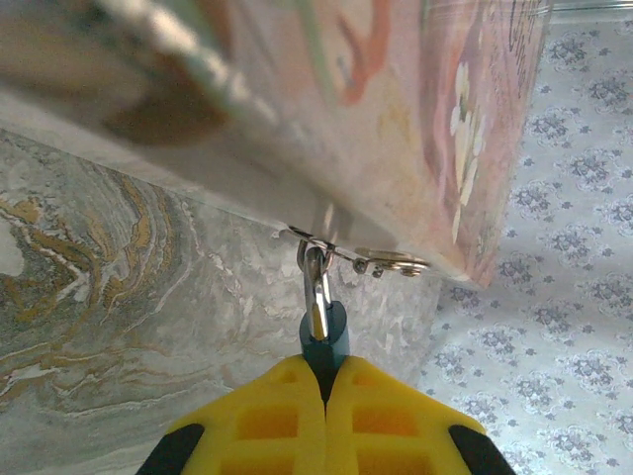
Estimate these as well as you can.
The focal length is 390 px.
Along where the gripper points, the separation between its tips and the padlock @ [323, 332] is 0.005 meters.
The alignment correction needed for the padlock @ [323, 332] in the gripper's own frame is 0.001 meters left and 0.012 meters up.
